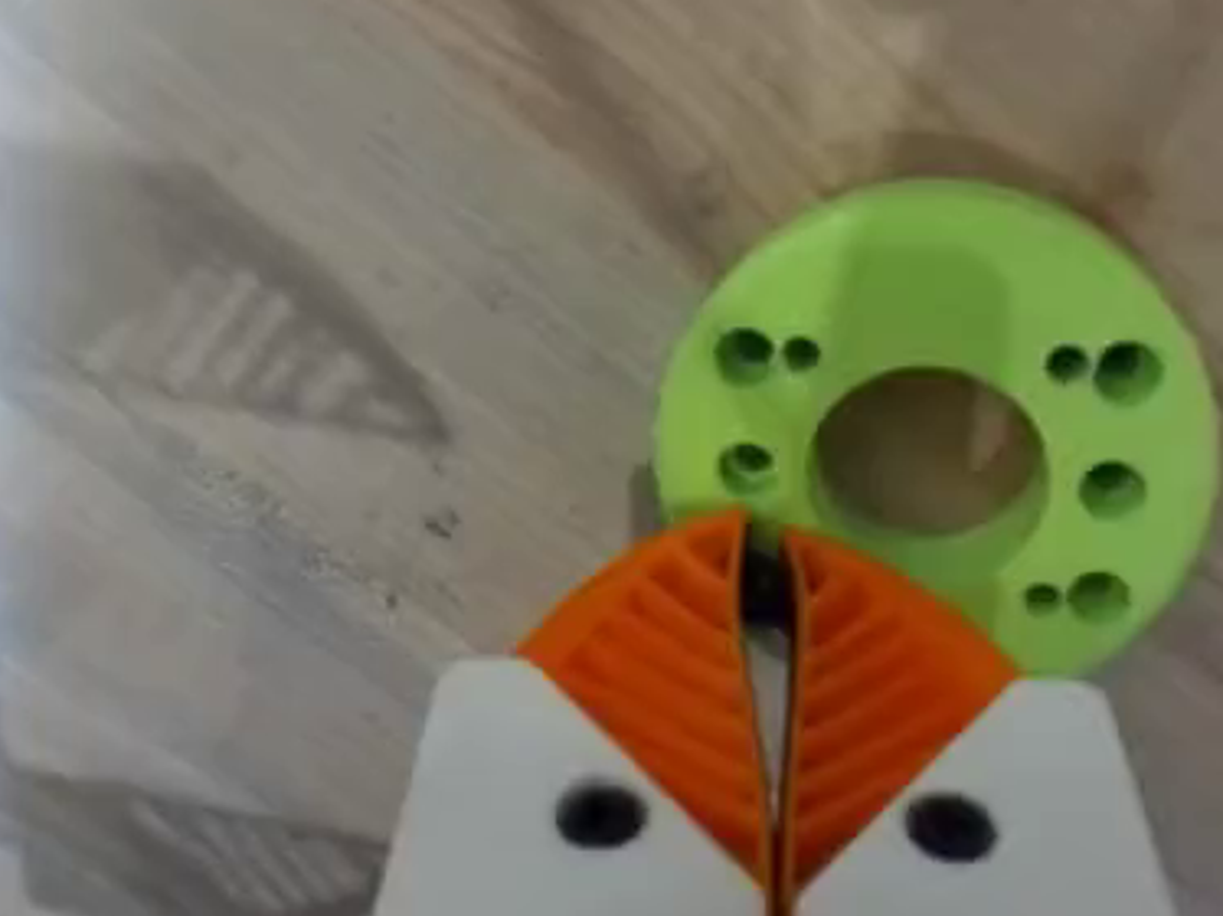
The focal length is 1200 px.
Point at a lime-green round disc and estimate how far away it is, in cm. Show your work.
Location: (946, 276)
Opposite edges: (712, 297), (1208, 509)
Apparent size = sqrt((1208 - 712)**2 + (509 - 297)**2) = 539 px
Actual size ~ 8.3 cm
Distance from the camera = focal length * actual size / apparent size = 1200 * 8.3 / 539 = 18.5 cm
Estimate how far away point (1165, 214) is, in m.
0.187
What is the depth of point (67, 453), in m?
0.236
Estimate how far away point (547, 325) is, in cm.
21.0
